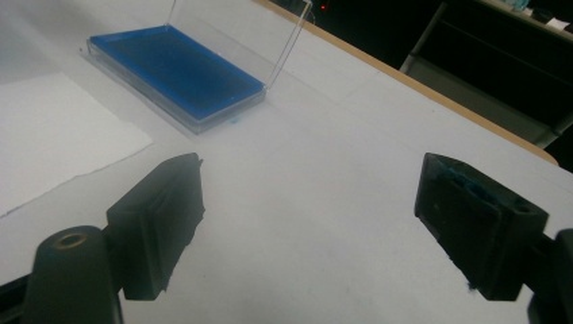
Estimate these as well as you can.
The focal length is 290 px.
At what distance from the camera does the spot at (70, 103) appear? 212 millimeters
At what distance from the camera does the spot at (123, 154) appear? 193 millimeters
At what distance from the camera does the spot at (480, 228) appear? 71 millimeters
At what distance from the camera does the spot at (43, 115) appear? 197 millimeters
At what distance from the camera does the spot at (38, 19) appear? 276 millimeters
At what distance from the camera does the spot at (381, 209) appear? 225 millimeters
